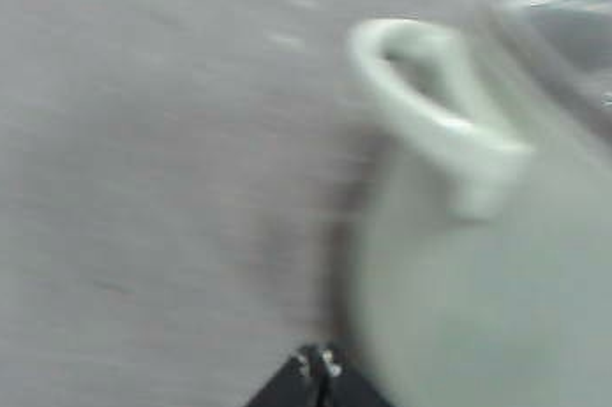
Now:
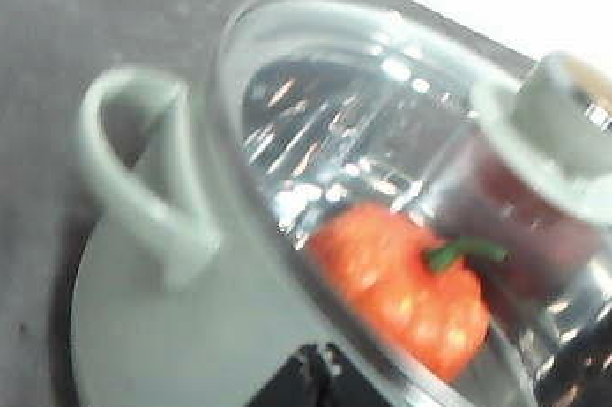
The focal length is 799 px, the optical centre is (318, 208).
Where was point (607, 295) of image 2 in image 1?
out of view
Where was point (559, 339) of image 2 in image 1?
out of view
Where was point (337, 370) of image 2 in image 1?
on the gripper
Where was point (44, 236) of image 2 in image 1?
[310, 243]
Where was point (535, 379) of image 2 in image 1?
out of view
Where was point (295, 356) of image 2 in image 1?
on the gripper
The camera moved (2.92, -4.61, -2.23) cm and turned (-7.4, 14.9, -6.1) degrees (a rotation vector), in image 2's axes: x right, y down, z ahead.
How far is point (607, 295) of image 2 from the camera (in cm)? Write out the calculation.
Same point in image 1: out of view, so can't triangulate
Estimated depth ≈ 36.4 cm
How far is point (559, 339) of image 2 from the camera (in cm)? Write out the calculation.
Same point in image 1: out of view, so can't triangulate
Estimated depth ≈ 37.5 cm
